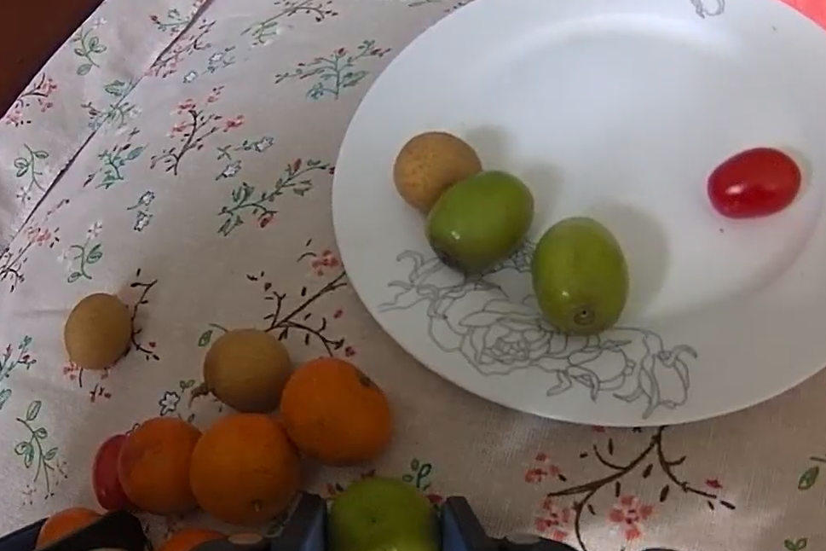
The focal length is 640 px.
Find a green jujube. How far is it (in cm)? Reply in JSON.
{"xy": [381, 532], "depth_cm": 13.4}
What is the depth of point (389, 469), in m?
0.183
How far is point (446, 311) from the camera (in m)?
0.189
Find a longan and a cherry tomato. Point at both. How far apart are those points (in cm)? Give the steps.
Longan: pixel (437, 170), depth ≈ 19.5 cm
Cherry tomato: pixel (754, 181), depth ≈ 15.8 cm
Gap in the image plane ≈ 9.2 cm
Depth gap = 19.5 − 15.8 = 3.7 cm
Distance = √(gap in the image plane² + depth gap²) = √(9.2² + 3.7²) = 9.9 cm
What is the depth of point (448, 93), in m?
0.234
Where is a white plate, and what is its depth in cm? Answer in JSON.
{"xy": [626, 37], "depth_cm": 21.7}
